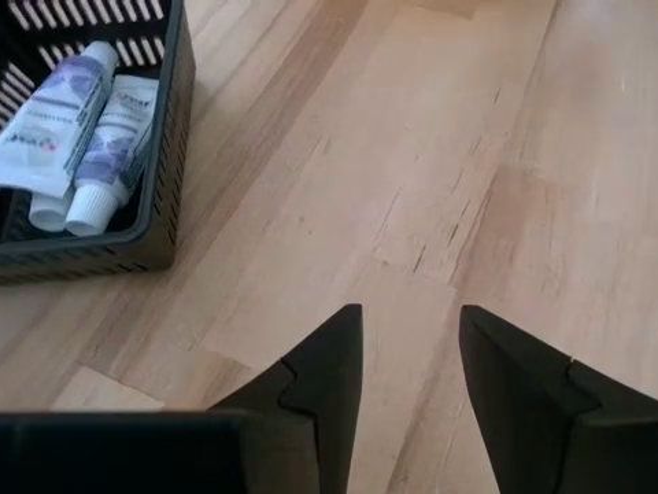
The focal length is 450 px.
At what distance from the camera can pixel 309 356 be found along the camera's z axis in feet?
0.26

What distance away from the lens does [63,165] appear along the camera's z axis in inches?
8.17

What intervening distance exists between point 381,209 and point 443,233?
32 mm

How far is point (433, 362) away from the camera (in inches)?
7.04

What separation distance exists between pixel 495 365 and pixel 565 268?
0.446 feet

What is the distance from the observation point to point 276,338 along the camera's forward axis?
190mm

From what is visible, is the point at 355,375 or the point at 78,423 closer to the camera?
the point at 78,423

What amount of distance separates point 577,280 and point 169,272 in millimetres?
185

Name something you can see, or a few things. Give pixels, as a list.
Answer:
- black mesh basket [166,163]

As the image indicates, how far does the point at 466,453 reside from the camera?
16.2cm

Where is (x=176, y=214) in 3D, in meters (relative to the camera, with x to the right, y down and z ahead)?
(-0.070, -0.015, 0.214)

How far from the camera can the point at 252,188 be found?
8.94 inches

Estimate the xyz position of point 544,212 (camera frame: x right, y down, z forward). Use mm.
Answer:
(105, -17, 205)

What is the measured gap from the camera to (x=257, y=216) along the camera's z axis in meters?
0.22

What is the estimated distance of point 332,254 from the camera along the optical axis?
0.676 feet

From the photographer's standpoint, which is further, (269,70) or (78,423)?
(269,70)

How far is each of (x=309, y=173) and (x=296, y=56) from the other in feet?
0.28

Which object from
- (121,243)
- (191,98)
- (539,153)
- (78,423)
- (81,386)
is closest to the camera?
(78,423)
